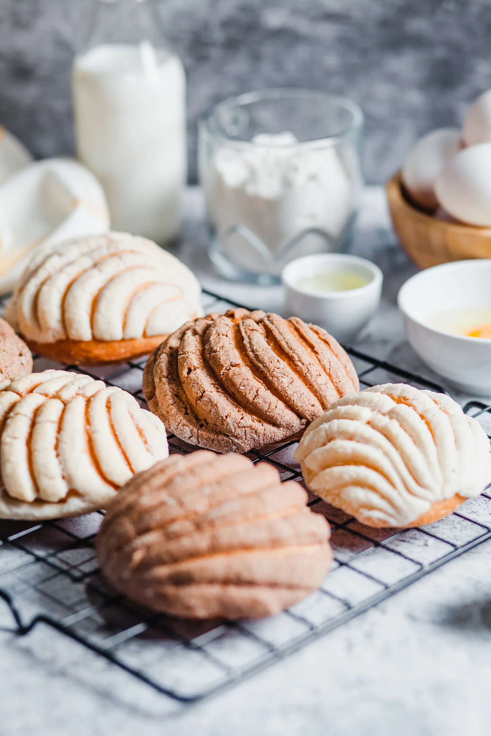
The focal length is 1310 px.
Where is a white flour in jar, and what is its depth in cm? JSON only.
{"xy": [277, 199], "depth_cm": 79.2}
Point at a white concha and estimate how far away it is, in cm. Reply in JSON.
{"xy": [103, 291], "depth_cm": 69.1}
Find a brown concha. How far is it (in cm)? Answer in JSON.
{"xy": [214, 539], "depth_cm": 54.6}
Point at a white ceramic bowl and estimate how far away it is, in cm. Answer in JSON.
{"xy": [333, 302], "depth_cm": 73.2}
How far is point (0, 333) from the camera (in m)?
0.67
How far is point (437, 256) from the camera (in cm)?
78.4
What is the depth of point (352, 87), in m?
0.93
